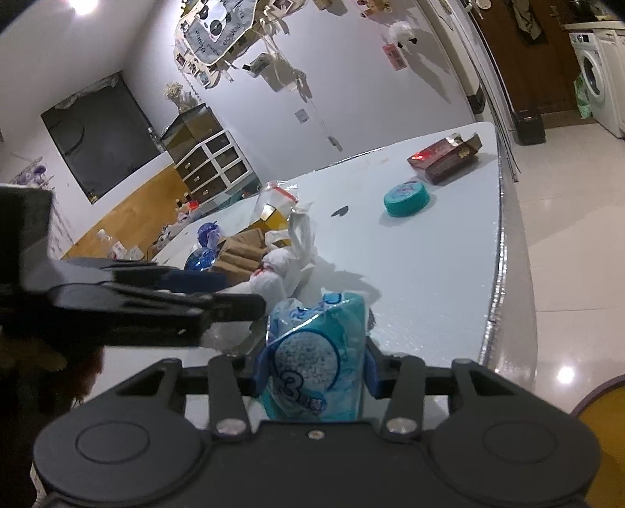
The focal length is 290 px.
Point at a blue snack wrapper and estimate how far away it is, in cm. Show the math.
Pixel: (315, 348)
Opposite edges: (268, 353), (363, 359)
Apparent size = √((363 − 268)² + (359 − 353)²) = 95 px
Physical size ≈ 4.0 cm
Distance = focal length × physical size / apparent size = 290 × 4.0 / 95 = 12.2 cm
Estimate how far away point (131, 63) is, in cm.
127.3
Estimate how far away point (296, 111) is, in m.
1.143
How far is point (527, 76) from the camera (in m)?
1.726
